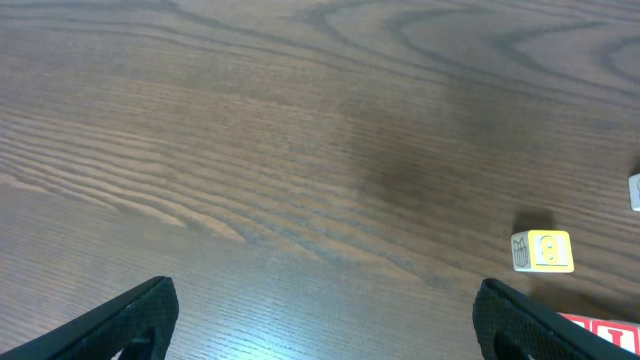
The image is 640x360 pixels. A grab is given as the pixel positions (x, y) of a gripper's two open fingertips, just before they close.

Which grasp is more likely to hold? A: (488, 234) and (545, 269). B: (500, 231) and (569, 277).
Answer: B

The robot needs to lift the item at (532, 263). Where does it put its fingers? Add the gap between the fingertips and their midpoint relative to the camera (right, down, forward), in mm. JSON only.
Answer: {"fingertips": [[493, 253], [575, 252]], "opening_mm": 64, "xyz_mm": [172, 59, 262]}

